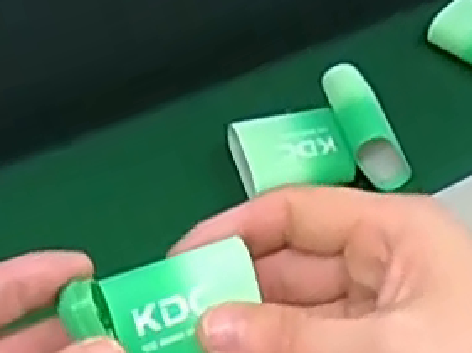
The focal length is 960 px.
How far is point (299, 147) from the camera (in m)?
0.362
